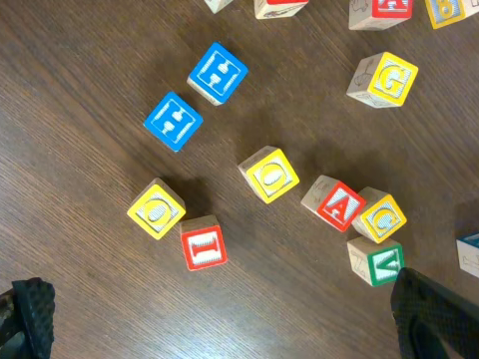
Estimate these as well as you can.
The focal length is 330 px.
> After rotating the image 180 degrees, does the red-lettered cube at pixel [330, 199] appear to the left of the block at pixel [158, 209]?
yes
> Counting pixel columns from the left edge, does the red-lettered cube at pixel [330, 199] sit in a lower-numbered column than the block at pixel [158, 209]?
no
